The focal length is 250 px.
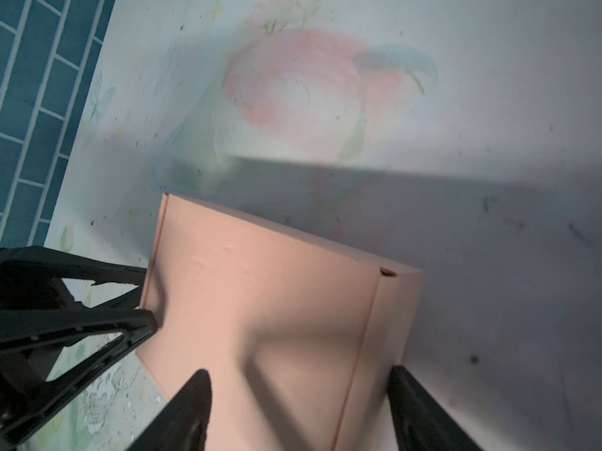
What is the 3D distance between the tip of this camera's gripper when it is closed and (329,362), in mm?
20

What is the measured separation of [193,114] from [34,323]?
20.6cm

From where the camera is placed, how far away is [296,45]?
19.6cm

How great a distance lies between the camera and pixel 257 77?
214 millimetres

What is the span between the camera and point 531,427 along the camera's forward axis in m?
0.095

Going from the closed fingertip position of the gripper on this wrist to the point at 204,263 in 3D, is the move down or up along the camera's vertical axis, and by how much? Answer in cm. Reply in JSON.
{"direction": "up", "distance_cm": 3.6}

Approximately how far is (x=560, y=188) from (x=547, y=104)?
0.035 metres

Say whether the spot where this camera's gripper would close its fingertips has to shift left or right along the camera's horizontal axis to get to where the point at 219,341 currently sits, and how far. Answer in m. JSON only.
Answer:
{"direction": "left", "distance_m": 0.034}

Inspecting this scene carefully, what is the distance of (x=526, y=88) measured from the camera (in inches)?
4.62

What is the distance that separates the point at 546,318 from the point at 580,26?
11.4cm

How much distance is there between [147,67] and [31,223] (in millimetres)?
386

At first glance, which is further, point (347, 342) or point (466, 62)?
point (466, 62)

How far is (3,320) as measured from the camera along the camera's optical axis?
109 mm

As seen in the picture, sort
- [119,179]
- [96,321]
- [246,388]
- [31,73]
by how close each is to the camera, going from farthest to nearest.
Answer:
[31,73], [119,179], [96,321], [246,388]

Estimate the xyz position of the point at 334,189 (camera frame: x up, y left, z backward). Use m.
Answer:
(0.020, -0.020, -0.156)

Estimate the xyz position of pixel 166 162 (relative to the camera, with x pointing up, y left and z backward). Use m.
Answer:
(0.061, 0.143, -0.269)

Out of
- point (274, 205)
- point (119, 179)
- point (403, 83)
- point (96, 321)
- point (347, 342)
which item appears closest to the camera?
point (347, 342)

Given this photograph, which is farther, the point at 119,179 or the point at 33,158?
the point at 33,158

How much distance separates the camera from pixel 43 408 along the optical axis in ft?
0.385

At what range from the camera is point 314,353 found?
0.086 m

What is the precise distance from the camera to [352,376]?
78 mm

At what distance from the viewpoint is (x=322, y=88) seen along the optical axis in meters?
0.175

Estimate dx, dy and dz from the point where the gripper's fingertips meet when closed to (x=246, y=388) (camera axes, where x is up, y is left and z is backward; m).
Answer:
(-0.009, 0.019, -0.009)

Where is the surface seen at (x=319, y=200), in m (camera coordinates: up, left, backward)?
(0.014, -0.011, -0.160)

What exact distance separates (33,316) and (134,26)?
0.430 metres

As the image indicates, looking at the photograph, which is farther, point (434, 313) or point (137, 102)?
point (137, 102)

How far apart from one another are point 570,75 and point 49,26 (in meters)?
0.685
